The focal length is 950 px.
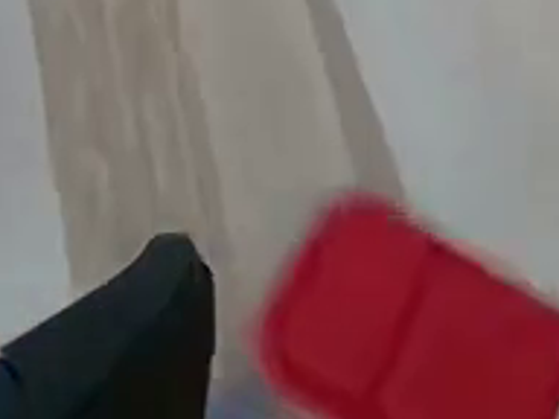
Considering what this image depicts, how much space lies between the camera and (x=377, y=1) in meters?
0.331

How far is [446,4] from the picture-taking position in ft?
1.112

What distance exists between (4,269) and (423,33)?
0.534 feet

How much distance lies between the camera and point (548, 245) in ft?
1.030

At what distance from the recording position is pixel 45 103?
11.19 inches

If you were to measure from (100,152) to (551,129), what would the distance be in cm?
15.8

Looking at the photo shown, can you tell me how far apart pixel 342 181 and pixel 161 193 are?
58mm

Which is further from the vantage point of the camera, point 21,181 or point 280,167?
point 280,167

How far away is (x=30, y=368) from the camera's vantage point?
75 millimetres

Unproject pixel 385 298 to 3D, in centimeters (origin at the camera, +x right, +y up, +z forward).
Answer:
(2.3, -1.8, 20.0)

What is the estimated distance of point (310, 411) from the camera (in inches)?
7.60

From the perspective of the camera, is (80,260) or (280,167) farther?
(280,167)

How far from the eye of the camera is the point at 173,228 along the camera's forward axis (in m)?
0.281

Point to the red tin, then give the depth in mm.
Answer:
(411, 350), 197 mm

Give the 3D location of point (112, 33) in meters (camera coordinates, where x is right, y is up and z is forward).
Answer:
(-0.052, 0.056, 0.298)

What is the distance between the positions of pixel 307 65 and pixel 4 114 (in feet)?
0.320

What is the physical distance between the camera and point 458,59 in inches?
13.04
